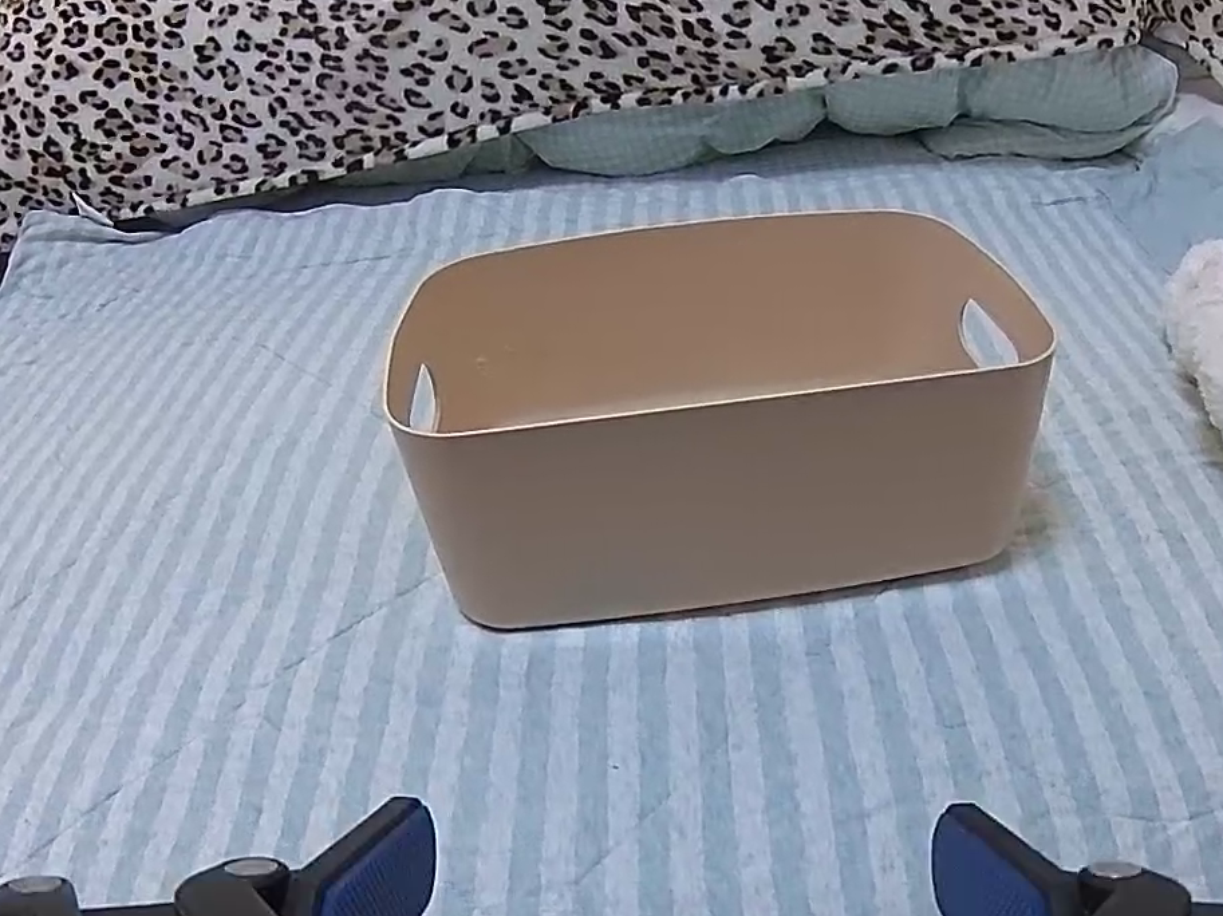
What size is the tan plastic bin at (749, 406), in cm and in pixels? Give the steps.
Physical size ≈ 27.2 cm
Opposite edges: (401, 451), (1049, 373)
Size in pixels = √((1049 - 401)² + (451 - 373)²) = 653 px
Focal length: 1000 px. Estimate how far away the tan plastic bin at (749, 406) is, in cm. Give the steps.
Distance = focal length × physical size / size in pixels = 1000 × 27.2 / 653 = 41.7 cm
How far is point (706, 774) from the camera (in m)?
0.397
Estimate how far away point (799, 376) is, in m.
0.599
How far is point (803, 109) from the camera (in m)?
0.941
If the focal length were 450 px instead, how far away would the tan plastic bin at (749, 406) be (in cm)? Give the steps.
Distance = focal length × physical size / size in pixels = 450 × 27.2 / 653 = 18.7 cm
